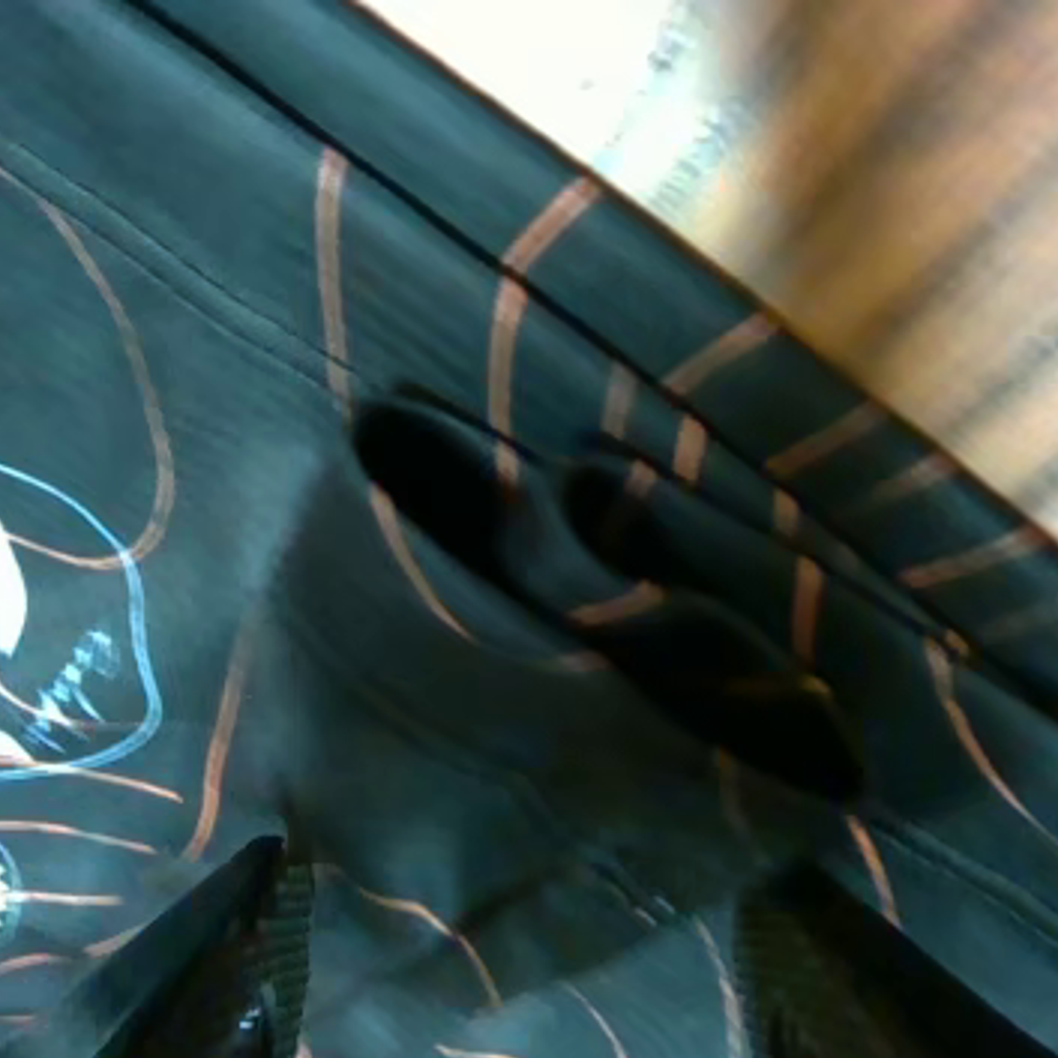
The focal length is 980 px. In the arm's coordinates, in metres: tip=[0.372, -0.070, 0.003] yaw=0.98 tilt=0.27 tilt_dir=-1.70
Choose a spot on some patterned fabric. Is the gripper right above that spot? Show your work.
Patterned fabric: pixel (211, 484)
Going straight down, the gripper lands at: (525, 866)
Offset right in the image ≈ -0.032 m
Offset up in the image ≈ 0.035 m
Image right, in the arm's axes = (cos(yaw), sin(yaw)) = (cos(0.98), sin(0.98)) = (0.557, 0.830)
Image up, in the arm's axes = (-sin(yaw), cos(yaw)) = (-0.830, 0.557)
Move = offset right × image right + offset up × image up = -0.032 × (0.557, 0.830) + 0.035 × (-0.830, 0.557) = (-0.047, -0.007) m
Goal = tip + move = (0.372, -0.070) + (-0.047, -0.007) = (0.325, -0.077) m
Length of the move = √((-0.047)² + (-0.007)²) = 0.048 m
Lined up (within 0.02 m)? 0.048 ≥ 0.02, so no
